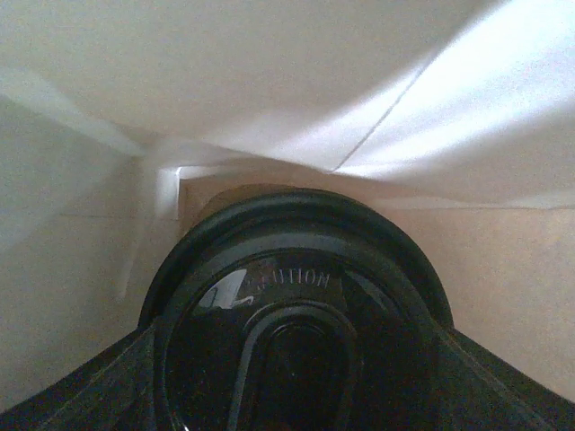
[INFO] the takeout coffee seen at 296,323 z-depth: 8.5 cm
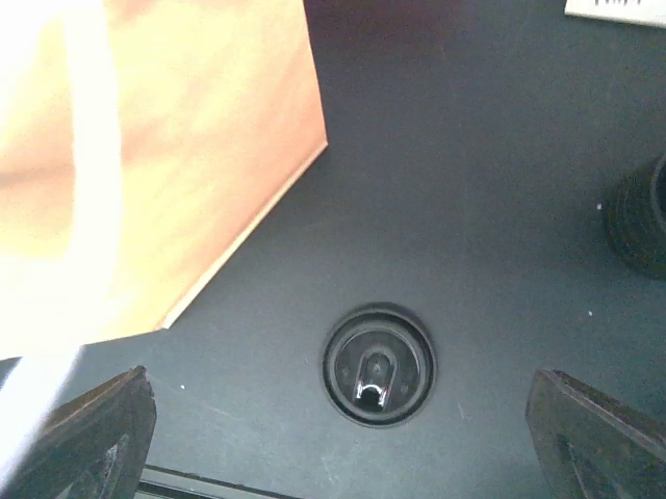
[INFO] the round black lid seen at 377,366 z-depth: 31.1 cm
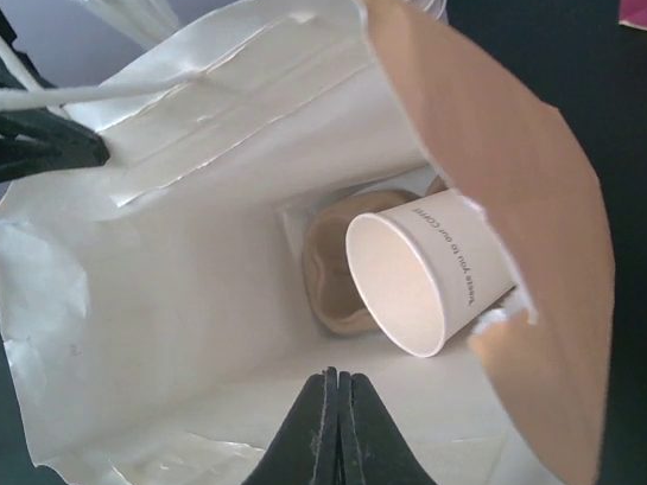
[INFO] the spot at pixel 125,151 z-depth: 18.8 cm
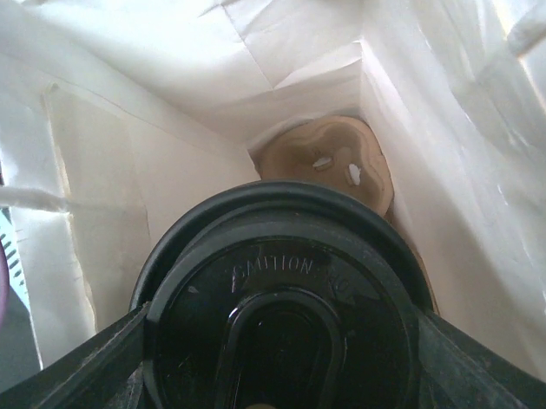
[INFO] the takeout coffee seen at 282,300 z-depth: 8.1 cm
